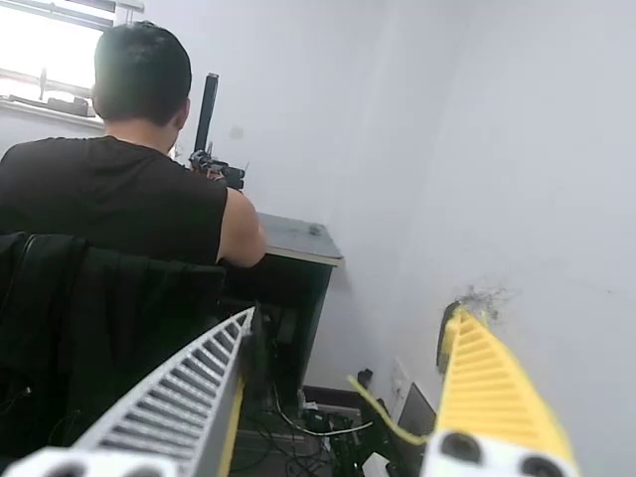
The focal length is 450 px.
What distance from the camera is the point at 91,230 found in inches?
24.92

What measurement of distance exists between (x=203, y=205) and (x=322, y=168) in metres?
1.054

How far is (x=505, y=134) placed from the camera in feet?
4.090

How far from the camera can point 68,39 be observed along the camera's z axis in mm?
1423

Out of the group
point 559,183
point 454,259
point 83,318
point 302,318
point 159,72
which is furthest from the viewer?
point 302,318

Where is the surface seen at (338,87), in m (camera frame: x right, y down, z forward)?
(0.118, -0.513, 1.607)

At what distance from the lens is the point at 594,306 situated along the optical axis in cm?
89.0

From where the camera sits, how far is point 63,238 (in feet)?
1.576

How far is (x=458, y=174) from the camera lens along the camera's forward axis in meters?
1.467

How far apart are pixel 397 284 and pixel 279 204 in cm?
58.3

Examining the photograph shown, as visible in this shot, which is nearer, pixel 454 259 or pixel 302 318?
pixel 454 259

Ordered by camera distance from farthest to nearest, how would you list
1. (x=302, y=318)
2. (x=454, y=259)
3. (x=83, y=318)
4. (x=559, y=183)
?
(x=302, y=318), (x=454, y=259), (x=559, y=183), (x=83, y=318)

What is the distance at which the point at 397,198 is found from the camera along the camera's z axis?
67.93 inches

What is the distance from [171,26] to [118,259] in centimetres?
122.8

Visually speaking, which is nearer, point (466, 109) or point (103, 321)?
point (103, 321)

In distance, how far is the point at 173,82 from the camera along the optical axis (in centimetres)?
74.7

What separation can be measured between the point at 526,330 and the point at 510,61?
73.7 cm

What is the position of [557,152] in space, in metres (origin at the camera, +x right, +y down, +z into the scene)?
(0.580, -0.183, 1.041)

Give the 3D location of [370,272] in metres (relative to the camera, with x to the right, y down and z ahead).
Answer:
(0.266, 0.166, 1.845)

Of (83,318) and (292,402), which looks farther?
(292,402)

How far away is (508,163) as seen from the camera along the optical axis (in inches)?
48.06

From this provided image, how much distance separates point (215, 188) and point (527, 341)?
2.684ft

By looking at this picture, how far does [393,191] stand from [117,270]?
134.5 cm
